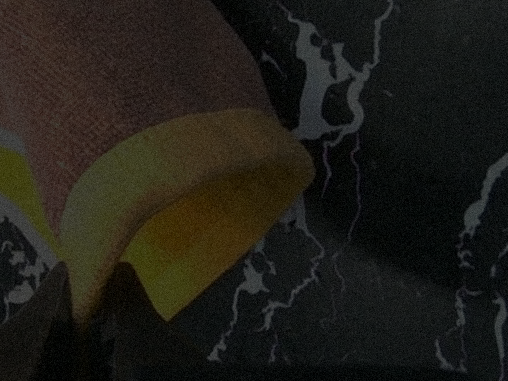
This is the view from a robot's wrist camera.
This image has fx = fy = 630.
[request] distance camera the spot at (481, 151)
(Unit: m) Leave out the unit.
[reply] 0.185
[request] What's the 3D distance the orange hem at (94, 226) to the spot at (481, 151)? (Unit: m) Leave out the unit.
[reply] 0.112
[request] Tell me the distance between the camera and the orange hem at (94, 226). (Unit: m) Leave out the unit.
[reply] 0.124
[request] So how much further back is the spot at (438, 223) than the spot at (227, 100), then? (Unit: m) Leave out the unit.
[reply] 0.031
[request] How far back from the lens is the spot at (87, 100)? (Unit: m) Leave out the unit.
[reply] 0.143
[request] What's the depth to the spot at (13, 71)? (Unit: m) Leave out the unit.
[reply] 0.153
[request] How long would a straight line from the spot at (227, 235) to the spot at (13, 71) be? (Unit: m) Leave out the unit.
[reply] 0.077
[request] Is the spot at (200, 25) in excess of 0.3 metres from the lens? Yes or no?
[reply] No
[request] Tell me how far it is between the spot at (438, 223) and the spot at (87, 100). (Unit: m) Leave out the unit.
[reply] 0.107
